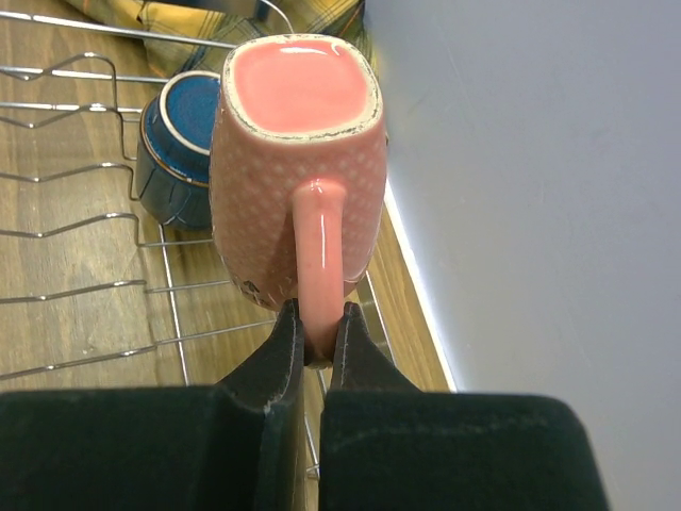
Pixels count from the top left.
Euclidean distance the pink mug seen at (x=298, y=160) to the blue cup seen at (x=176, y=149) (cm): 12
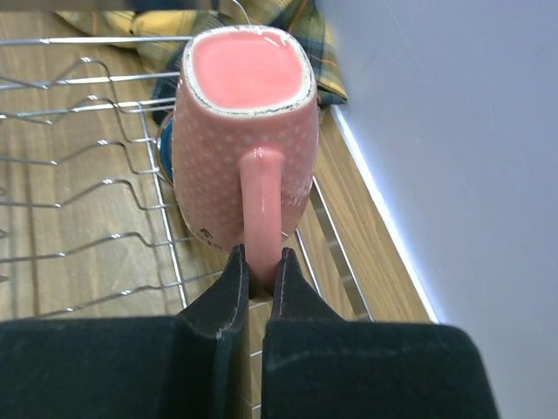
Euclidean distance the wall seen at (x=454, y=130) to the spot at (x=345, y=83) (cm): 14
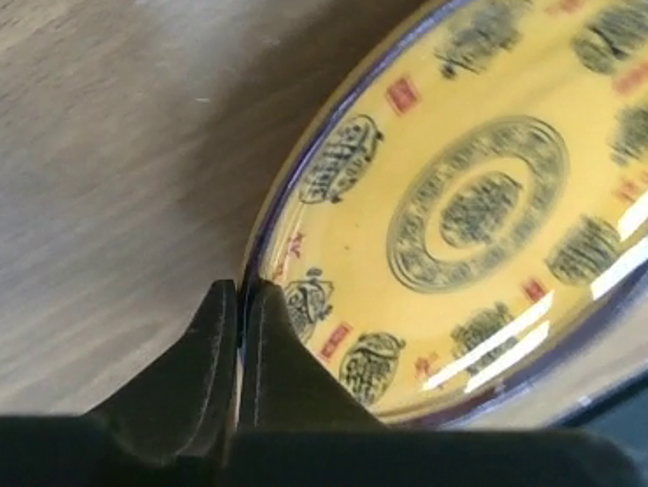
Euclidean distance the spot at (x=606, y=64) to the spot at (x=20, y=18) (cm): 13
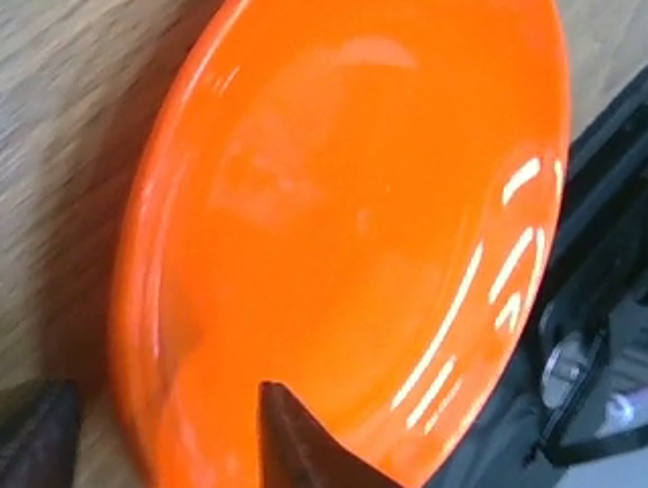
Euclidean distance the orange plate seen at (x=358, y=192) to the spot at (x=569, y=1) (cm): 11
